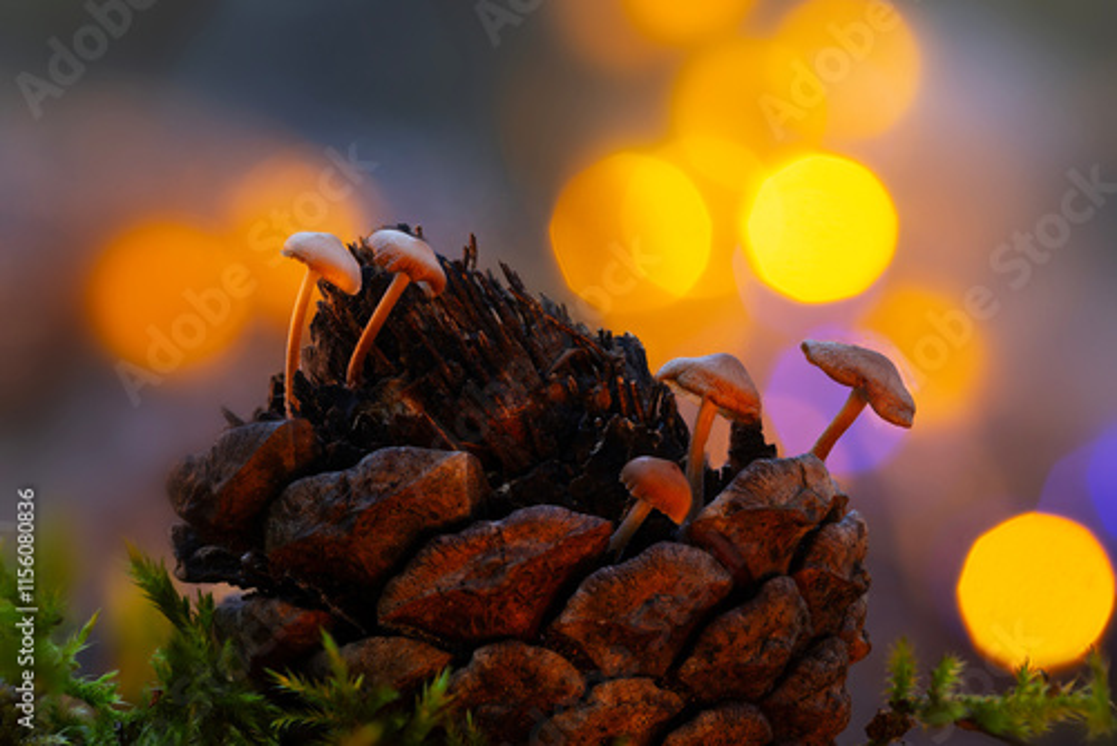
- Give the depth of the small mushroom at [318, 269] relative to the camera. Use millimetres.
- ~89 millimetres
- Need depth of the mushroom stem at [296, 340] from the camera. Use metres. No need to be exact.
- ~0.09 metres
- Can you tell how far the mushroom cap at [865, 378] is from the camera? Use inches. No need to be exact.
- ~3 inches
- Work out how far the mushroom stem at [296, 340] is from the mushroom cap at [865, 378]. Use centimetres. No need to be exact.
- ~5 centimetres
